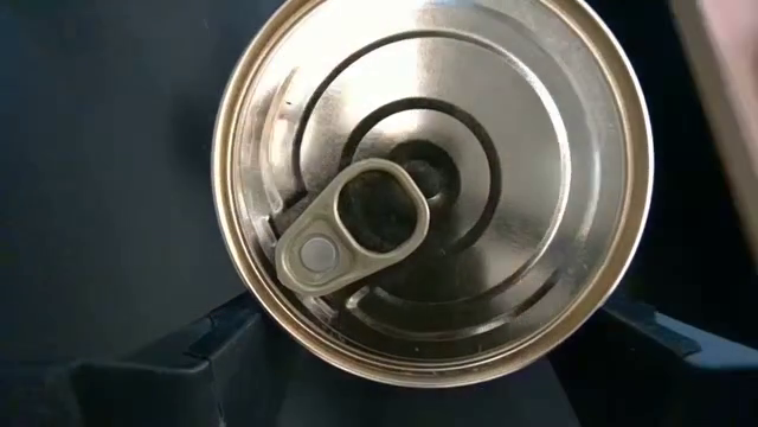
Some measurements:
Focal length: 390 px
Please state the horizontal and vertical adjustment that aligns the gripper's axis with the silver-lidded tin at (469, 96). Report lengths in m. To aim the arm at the silver-lidded tin, jog it 0.008 m right and 0.050 m up.
